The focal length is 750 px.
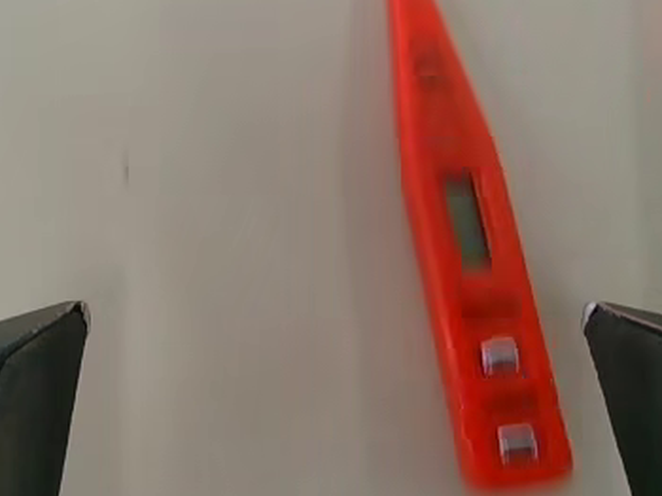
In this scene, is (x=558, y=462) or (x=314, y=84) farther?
(x=314, y=84)

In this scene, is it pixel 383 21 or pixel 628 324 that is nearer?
pixel 628 324

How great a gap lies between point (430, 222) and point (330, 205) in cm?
1.9

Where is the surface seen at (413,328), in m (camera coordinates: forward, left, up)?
(0.131, -0.014, -0.014)

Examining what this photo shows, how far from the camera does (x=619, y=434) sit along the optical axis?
97mm

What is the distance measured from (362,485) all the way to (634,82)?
0.301ft

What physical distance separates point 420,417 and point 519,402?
1.6 cm

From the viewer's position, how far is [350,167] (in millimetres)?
139

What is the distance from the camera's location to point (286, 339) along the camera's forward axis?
0.423ft

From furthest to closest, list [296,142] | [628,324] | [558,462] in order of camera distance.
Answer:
[296,142]
[558,462]
[628,324]

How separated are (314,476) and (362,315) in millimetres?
29

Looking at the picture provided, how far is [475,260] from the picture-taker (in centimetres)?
12.9

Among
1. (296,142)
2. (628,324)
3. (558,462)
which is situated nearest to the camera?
(628,324)

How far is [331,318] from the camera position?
0.13 m

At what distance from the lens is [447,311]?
4.93 inches

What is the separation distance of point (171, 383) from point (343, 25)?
0.246 ft

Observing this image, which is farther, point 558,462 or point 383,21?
point 383,21

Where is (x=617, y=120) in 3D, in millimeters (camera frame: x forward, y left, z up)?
(145, -54, 24)

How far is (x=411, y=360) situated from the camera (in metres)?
0.13

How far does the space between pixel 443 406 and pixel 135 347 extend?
54mm

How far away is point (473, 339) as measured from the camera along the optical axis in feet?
0.41

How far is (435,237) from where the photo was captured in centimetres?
12.9

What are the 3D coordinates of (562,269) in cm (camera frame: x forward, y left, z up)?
(13.6, -4.1, -0.4)
